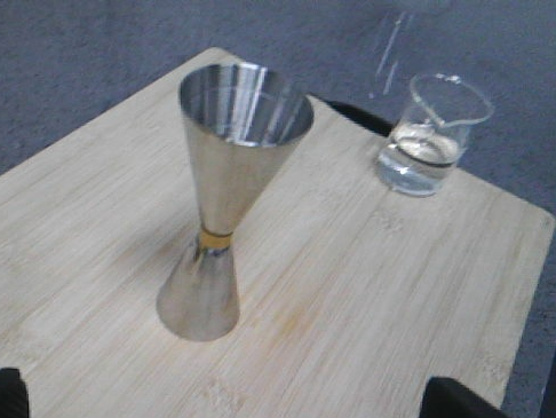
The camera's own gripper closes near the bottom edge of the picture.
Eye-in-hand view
- What lateral offset separates the steel jigger at pixel (246, 117) from the gripper's fingertips?
- 0.9 centimeters to the right.
- My camera shows the steel jigger at pixel (246, 117); should I move up or down in this frame to point straight at it?
- Up.
- How far must you still advance to be level with the steel jigger at pixel (246, 117)?
- 11.7 centimeters.
